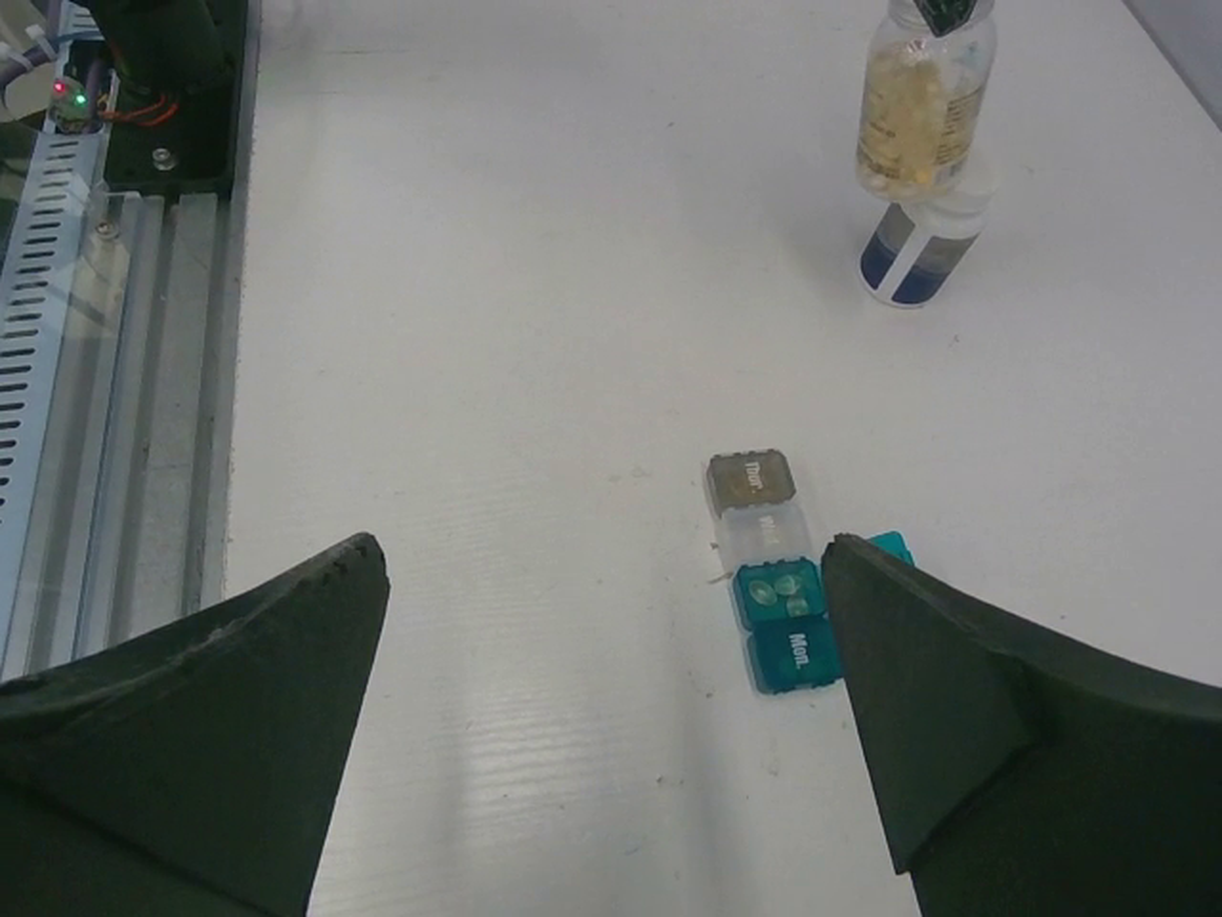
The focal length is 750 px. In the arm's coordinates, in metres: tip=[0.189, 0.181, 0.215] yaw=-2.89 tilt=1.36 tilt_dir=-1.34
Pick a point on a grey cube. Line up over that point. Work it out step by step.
Grey cube: at (751, 478)
Spot straight below the gripper: (569, 712)
Offset right in the image ≈ 0.084 m
Offset up in the image ≈ 0.107 m
Image right, in the arm's axes = (cos(yaw), sin(yaw)) = (cos(-2.89), sin(-2.89)) = (-0.969, -0.249)
Image up, in the arm's axes = (-sin(yaw), cos(yaw)) = (0.249, -0.969)
Move = offset right · image right + offset up · image up = 0.084 · (-0.969, -0.249) + 0.107 · (0.249, -0.969) = (-0.055, -0.125) m
Target = tip + move = (0.189, 0.181) + (-0.055, -0.125) = (0.134, 0.056) m
Length of the move = √((-0.055)² + (-0.125)²) = 0.137 m
Lined up to begin with (within 0.02 m)? 0.137 ≥ 0.02, so no
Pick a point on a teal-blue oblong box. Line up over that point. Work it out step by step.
Teal-blue oblong box: at (785, 629)
Spot straight below the gripper: (569, 712)
Offset right in the image ≈ 0.094 m
Offset up in the image ≈ 0.034 m
Image right, in the arm's axes = (cos(yaw), sin(yaw)) = (cos(-2.89), sin(-2.89)) = (-0.969, -0.249)
Image up, in the arm's axes = (-sin(yaw), cos(yaw)) = (0.249, -0.969)
Move = offset right · image right + offset up · image up = 0.094 · (-0.969, -0.249) + 0.034 · (0.249, -0.969) = (-0.083, -0.056) m
Target = tip + move = (0.189, 0.181) + (-0.083, -0.056) = (0.106, 0.125) m
Length of the move = √((-0.083)² + (-0.056)²) = 0.100 m
Lined up to begin with (within 0.02 m)? 0.100 ≥ 0.02, so no
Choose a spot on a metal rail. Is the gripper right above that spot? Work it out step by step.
Metal rail: at (96, 383)
Spot straight below the gripper: (569, 712)
Offset right in the image ≈ -0.248 m
Offset up in the image ≈ 0.159 m
Image right, in the arm's axes = (cos(yaw), sin(yaw)) = (cos(-2.89), sin(-2.89)) = (-0.969, -0.249)
Image up, in the arm's axes = (-sin(yaw), cos(yaw)) = (0.249, -0.969)
Move = offset right · image right + offset up · image up = -0.248 · (-0.969, -0.249) + 0.159 · (0.249, -0.969) = (0.280, -0.092) m
Target = tip + move = (0.189, 0.181) + (0.280, -0.092) = (0.469, 0.089) m
Length of the move = √(0.280² + (-0.092)²) = 0.295 m
Lined up (within 0.02 m)? 0.295 ≥ 0.02, so no
